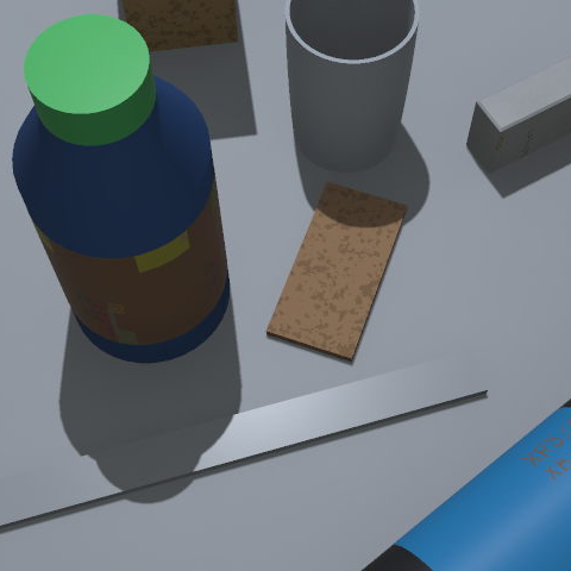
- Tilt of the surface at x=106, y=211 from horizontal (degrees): 60 degrees
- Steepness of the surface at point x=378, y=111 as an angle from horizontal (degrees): 88 degrees
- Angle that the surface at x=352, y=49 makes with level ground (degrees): 88 degrees
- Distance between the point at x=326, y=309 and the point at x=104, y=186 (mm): 110 mm
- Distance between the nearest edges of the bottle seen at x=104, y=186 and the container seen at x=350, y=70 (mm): 47 mm
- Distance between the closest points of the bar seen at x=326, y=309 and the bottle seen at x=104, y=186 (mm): 16 mm
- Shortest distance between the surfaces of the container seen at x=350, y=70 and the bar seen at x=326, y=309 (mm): 6 mm
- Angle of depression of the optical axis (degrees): 63 degrees
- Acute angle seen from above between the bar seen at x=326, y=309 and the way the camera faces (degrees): 22 degrees
